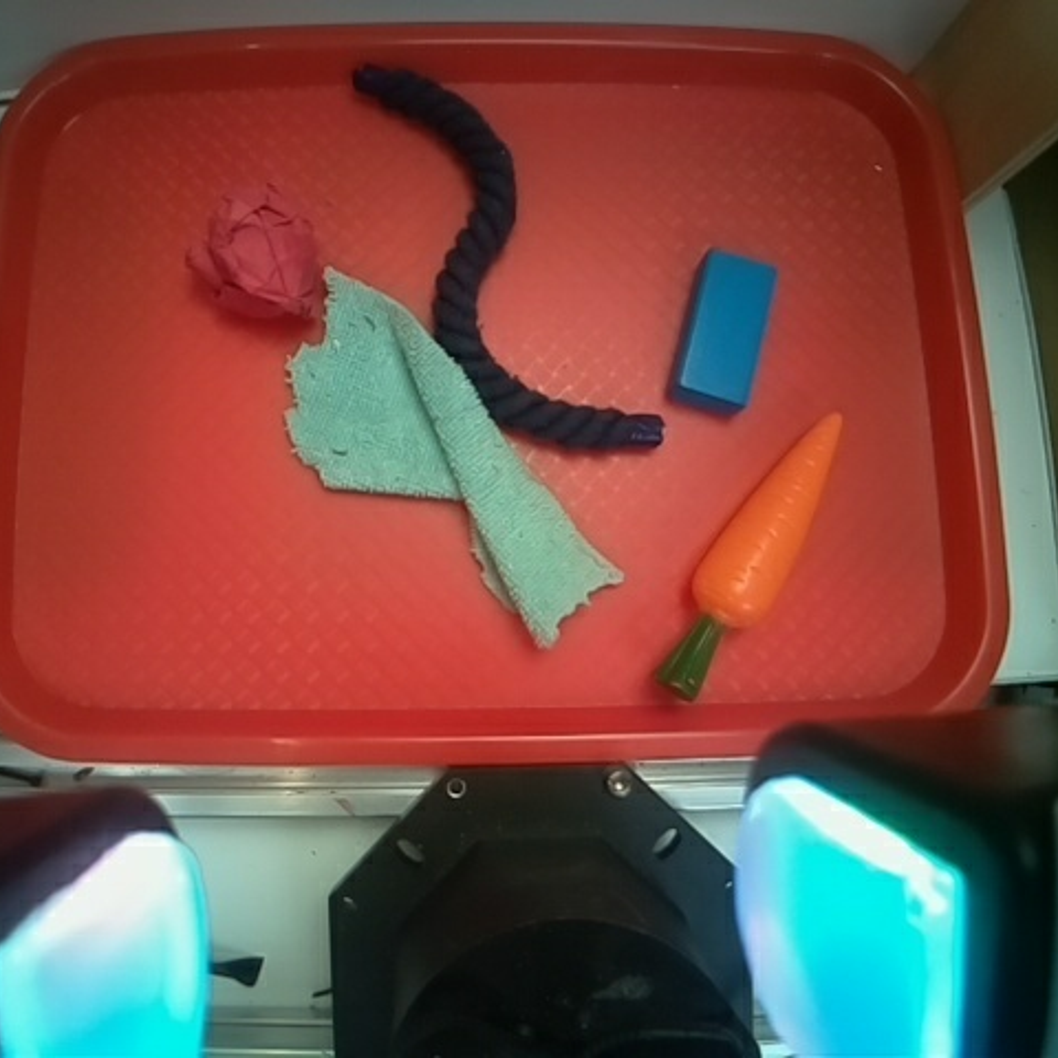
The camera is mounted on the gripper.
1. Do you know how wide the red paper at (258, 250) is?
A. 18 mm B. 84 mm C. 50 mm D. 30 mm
C.
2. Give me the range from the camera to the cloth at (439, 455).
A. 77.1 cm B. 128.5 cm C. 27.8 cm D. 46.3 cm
C.
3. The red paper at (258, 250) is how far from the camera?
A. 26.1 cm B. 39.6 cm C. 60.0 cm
A.
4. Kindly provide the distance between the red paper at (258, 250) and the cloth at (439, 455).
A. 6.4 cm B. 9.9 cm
B.
